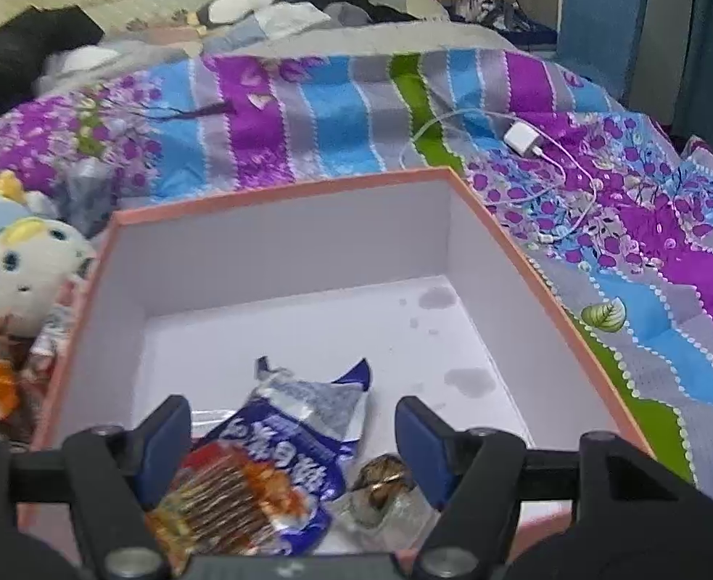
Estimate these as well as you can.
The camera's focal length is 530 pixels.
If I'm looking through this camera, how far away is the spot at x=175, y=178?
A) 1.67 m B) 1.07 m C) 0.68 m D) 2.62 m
C
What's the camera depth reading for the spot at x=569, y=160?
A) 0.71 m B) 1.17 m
A
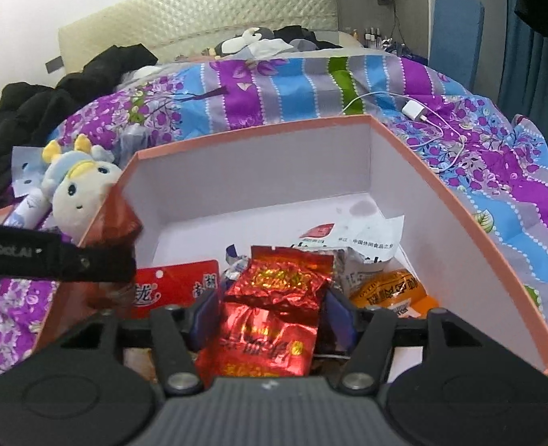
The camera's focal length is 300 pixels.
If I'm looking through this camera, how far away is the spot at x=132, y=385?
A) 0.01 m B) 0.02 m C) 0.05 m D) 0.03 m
C
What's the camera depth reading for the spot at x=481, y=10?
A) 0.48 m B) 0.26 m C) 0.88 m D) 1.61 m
C
